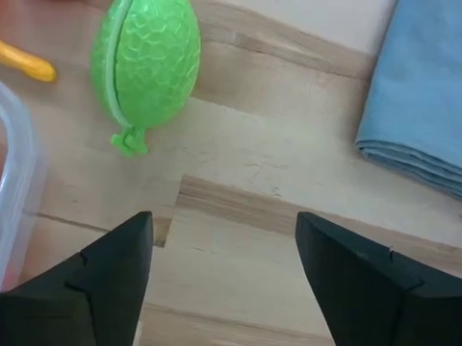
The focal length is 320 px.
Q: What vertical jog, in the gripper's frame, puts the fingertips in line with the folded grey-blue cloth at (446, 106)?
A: 28 millimeters up.
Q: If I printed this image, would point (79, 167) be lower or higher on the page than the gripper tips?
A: Higher.
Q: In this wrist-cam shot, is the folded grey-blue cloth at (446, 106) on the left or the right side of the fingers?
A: Right.
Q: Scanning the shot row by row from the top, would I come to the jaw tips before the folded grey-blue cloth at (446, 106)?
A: No.
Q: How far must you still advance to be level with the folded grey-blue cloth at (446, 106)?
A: Around 90 millimeters.
